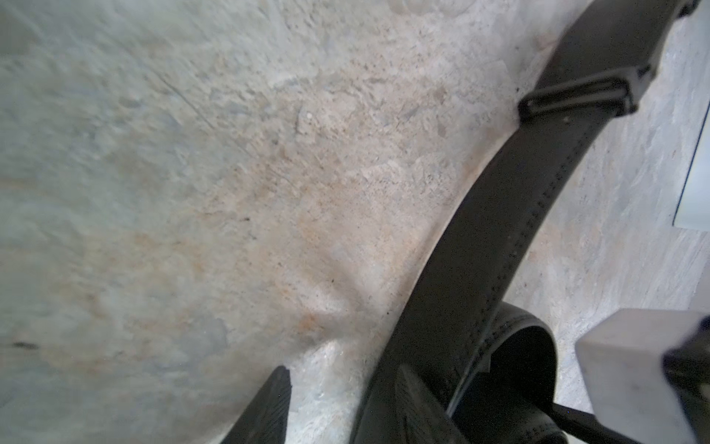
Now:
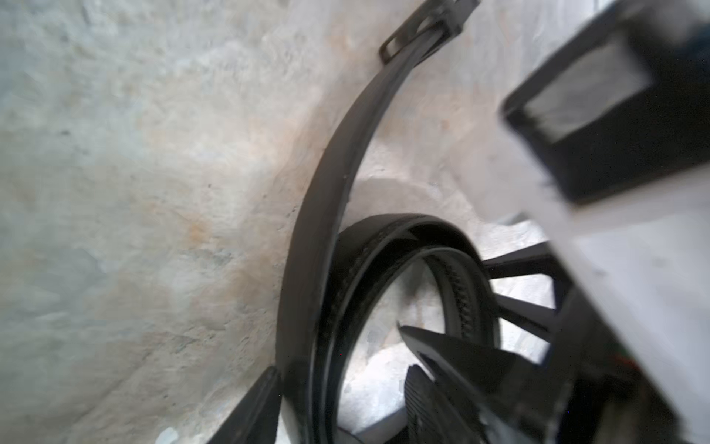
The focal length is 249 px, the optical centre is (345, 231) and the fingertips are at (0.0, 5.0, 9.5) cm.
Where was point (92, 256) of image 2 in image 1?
[225, 327]
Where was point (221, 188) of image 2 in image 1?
[340, 284]
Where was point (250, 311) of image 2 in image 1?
[322, 398]
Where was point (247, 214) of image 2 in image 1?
[352, 311]
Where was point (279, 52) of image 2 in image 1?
[425, 173]
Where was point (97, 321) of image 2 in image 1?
[207, 385]
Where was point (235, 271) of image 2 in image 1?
[324, 359]
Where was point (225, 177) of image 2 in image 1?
[346, 274]
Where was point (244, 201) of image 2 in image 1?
[353, 298]
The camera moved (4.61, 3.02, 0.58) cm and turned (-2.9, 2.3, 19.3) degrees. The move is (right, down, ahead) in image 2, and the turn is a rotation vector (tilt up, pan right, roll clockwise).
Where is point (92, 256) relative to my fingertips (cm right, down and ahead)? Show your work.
In image 1: (225, 327)
Lens distortion: small
Without the rotation = (225, 327) rotated by (2.9, -2.3, -19.3) degrees = (252, 350)
Shift in x = 252 - 92 = 160 px
Pixels from centre = 252 - 345 = -93 px
Depth = (focal length * move right - pixels from centre * move ahead) / shift = (249 * 4.61 - (-93) * 0.58) / 160 = (1147.89 - (-53.94)) / 160 = 1201.83 / 160 = 7.5 cm
Right of the camera = (x - centre x) * depth / focal length = (92 - 345) * 7.5 / 249 = -7.6 cm
Down from the camera = (y - centre y) * depth / focal length = (256 - 231) * 7.5 / 249 = 0.8 cm
Offset = (right, down, depth) - fingertips = (-7.6, 0.8, 7.5) - (0.0, 5.0, 9.5) = (-7.6, -4.2, -2.0) cm
Would closing now pinch that exact spot? no
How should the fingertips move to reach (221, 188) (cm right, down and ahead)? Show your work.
In image 1: (340, 284)
Lens distortion: small
Without the rotation = (340, 284) rotated by (2.9, -2.3, -19.3) degrees = (346, 272)
Shift in x = 346 - 221 = 125 px
Pixels from centre = 346 - 345 = 1 px
Depth = (focal length * move right - pixels from centre * move ahead) / shift = (249 * 4.61 - 1 * 0.58) / 125 = (1147.89 - 0.58) / 125 = 1147.31 / 125 = 9.2 cm
Right of the camera = (x - centre x) * depth / focal length = (221 - 345) * 9.2 / 249 = -4.6 cm
Down from the camera = (y - centre y) * depth / focal length = (188 - 231) * 9.2 / 249 = -1.6 cm
Offset = (right, down, depth) - fingertips = (-4.6, -1.6, 9.2) - (0.0, 5.0, 9.5) = (-4.6, -6.6, -0.3) cm
Would closing now pinch that exact spot? no
